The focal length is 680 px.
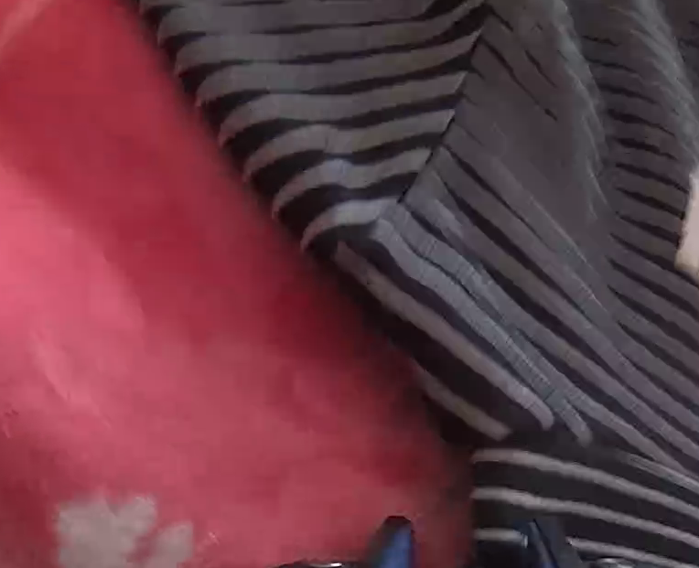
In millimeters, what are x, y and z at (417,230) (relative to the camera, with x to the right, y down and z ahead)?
(18, -14, 179)

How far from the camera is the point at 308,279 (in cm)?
17.6

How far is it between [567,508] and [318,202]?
0.325 ft

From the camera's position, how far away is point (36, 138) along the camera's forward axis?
0.511ft

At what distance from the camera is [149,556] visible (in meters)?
0.130

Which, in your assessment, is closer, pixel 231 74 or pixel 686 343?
pixel 231 74

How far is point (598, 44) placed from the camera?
0.265 m

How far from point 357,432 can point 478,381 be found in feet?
0.106

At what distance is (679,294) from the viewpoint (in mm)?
229

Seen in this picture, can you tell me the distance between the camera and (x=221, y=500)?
0.143 meters

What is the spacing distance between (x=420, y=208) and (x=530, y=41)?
9.5cm

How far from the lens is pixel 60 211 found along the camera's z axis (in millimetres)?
152

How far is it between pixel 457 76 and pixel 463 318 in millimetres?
91

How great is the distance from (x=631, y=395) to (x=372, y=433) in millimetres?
87

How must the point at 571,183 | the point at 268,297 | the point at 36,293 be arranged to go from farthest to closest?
the point at 571,183, the point at 268,297, the point at 36,293

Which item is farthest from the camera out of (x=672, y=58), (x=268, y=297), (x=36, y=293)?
(x=672, y=58)

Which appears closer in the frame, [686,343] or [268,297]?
[268,297]

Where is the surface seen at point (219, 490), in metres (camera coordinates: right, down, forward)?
(-0.030, 0.044, 0.144)

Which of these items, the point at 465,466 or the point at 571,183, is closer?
the point at 465,466

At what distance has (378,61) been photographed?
205 millimetres

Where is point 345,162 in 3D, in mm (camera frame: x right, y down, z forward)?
(-2, -32, 180)

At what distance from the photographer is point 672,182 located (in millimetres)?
243

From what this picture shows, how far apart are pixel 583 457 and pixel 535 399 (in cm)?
2.2
